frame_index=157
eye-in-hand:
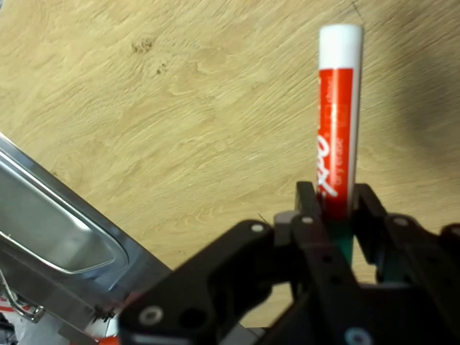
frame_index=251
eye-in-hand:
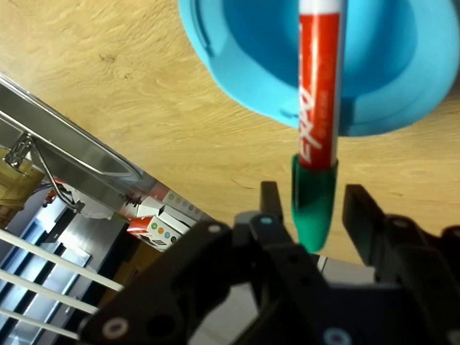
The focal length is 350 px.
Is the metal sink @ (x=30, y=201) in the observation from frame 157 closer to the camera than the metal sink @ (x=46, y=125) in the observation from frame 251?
Yes.

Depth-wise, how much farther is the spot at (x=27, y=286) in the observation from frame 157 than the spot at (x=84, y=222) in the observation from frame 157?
317 millimeters.

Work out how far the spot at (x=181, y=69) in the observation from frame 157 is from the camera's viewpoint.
342 millimeters.

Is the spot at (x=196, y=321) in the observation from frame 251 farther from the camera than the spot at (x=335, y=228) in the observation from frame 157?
No.

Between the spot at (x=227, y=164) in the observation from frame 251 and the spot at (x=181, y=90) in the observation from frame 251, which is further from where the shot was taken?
The spot at (x=227, y=164) in the observation from frame 251.

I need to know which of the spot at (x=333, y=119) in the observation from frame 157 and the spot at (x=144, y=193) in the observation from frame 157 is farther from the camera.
The spot at (x=144, y=193) in the observation from frame 157.

